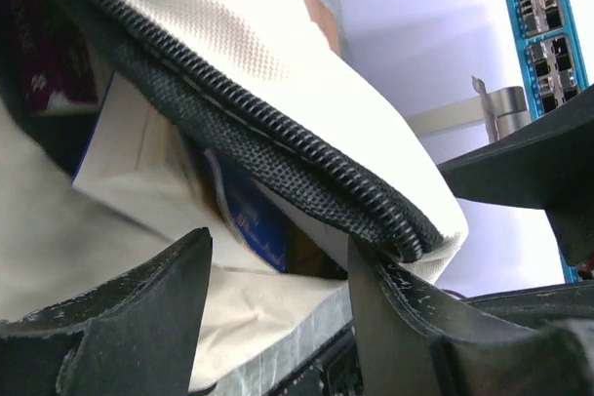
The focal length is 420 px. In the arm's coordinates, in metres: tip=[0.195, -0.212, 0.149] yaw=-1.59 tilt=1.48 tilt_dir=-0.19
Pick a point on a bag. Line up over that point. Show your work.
Bag: at (3, 243)
Where the gripper would land: (49, 279)
Gap right in the image ≈ -0.023 m
Gap up in the image ≈ 0.012 m
Image right, in the arm's axes = (cos(yaw), sin(yaw)) = (cos(-1.59), sin(-1.59)) = (-0.019, -1.000)
Image up, in the arm's axes = (-sin(yaw), cos(yaw)) = (1.000, -0.019)
Move = gap right * image right + gap up * image up = -0.023 * (-0.019, -1.000) + 0.012 * (1.000, -0.019) = (0.012, 0.023) m
New position = tip + move = (0.195, -0.212) + (0.012, 0.023) = (0.207, -0.189) m
Distance to move = sqrt(0.012^2 + 0.023^2) = 0.026 m
Lined up to begin with (within 0.02 m)? 0.026 >= 0.02, so no
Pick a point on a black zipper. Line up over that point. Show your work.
Black zipper: at (204, 77)
Where the gripper would land: (49, 279)
Gap right in the image ≈ -0.064 m (as if seen from straight overhead; perspective puts the point's pixel right of the landing spot)
Gap up in the image ≈ 0.017 m
Image right, in the arm's axes = (cos(yaw), sin(yaw)) = (cos(-1.59), sin(-1.59)) = (-0.019, -1.000)
Image up, in the arm's axes = (-sin(yaw), cos(yaw)) = (1.000, -0.019)
Move = gap right * image right + gap up * image up = -0.064 * (-0.019, -1.000) + 0.017 * (1.000, -0.019) = (0.018, 0.064) m
New position = tip + move = (0.195, -0.212) + (0.018, 0.064) = (0.213, -0.148) m
Distance to move = sqrt(0.018^2 + 0.064^2) = 0.066 m
Lined up to begin with (within 0.02 m)? 0.066 >= 0.02, so no
